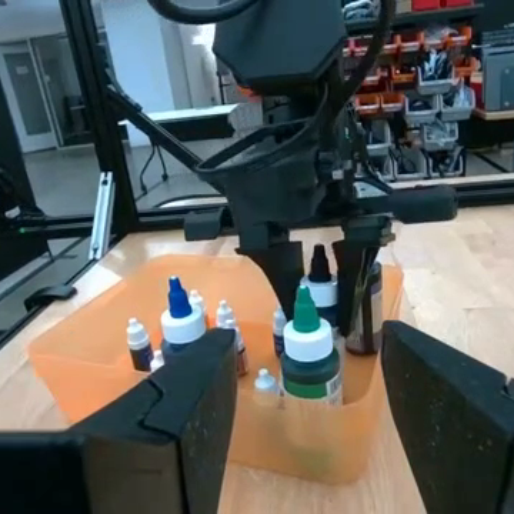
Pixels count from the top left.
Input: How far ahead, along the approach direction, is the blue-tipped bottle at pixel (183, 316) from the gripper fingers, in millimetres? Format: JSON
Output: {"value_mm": 170}
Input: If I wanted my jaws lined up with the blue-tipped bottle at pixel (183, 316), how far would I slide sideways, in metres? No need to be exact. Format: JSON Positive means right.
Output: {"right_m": -0.06}
